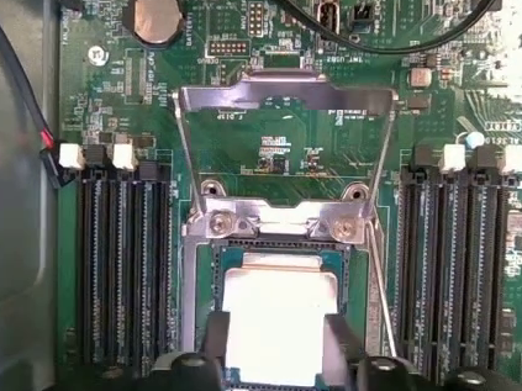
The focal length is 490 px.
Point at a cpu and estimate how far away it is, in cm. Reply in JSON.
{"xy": [279, 313], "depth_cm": 18.1}
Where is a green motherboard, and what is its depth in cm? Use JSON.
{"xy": [253, 151], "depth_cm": 18.8}
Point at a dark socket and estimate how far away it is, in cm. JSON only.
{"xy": [217, 278], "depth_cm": 18.7}
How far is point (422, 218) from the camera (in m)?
0.180
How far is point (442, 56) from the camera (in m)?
0.178
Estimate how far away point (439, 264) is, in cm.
18.0
